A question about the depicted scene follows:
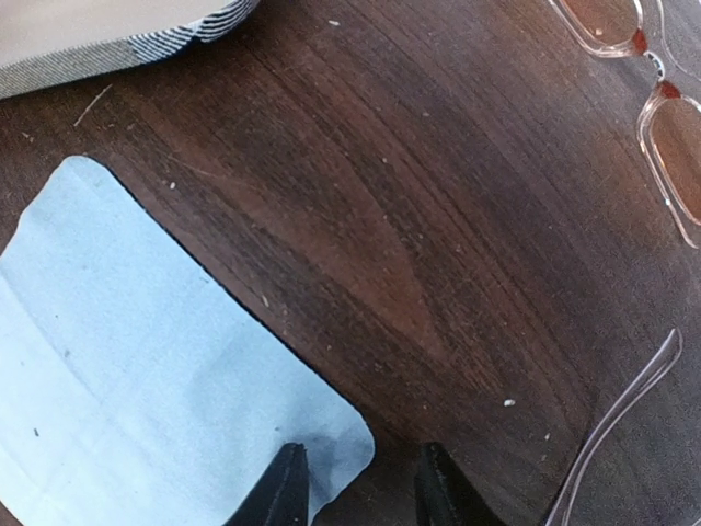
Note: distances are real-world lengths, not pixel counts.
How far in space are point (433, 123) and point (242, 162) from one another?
0.06 meters

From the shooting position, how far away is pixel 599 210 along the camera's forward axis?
0.11m

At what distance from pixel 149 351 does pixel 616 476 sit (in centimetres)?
17.2

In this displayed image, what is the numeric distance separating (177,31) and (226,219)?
0.05 metres

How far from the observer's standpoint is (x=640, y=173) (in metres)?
0.11

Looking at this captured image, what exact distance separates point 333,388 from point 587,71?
0.14 m

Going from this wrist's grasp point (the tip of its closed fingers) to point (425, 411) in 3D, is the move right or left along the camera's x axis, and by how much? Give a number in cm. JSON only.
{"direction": "right", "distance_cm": 1.8}

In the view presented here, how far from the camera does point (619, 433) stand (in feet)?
0.34

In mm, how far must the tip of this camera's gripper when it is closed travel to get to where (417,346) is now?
35

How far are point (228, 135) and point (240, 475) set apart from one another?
98mm

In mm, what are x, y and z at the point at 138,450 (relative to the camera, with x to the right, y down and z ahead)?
(-66, 58, 90)

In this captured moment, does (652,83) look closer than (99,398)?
No

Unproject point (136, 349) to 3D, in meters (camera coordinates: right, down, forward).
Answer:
(-0.063, 0.025, 0.092)

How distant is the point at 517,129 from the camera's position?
0.11m

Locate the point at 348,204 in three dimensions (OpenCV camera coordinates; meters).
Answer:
(-0.002, -0.015, 0.100)

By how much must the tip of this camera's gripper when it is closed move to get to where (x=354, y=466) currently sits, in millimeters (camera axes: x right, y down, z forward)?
(-2, 5, 4)

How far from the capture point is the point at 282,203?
0.321 ft

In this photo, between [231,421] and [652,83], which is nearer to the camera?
[231,421]

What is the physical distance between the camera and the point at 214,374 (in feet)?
0.31

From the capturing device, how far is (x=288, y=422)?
0.10 m

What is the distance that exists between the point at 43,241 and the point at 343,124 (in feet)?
0.34

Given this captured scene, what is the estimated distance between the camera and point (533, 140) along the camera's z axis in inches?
4.19

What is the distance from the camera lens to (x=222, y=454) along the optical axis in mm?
92

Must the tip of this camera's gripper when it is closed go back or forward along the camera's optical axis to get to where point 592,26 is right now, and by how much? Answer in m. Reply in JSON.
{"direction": "forward", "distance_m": 0.021}
